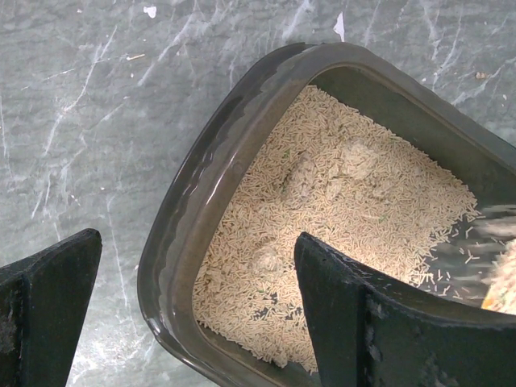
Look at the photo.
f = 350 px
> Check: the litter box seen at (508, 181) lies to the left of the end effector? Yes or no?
No
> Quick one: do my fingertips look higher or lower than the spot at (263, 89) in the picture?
Lower
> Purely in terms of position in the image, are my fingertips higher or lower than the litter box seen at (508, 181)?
Lower
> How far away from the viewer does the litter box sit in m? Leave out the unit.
0.266
